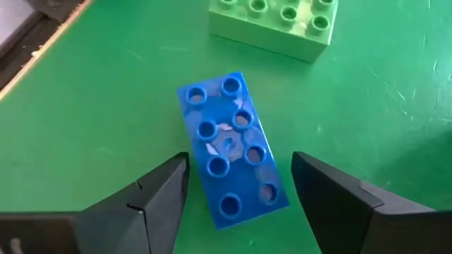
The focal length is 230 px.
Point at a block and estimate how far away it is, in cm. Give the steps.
Location: (242, 186)
Opposite edges: (207, 80), (252, 217)
Size in pixels = √((252 − 207)² + (217 − 80)²) = 144 px
True size ≈ 6.0 cm
Distance = focal length × true size / size in pixels = 230 × 6.0 / 144 = 9.6 cm
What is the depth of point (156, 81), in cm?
12.7
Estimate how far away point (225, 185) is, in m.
0.09
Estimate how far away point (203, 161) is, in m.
0.09
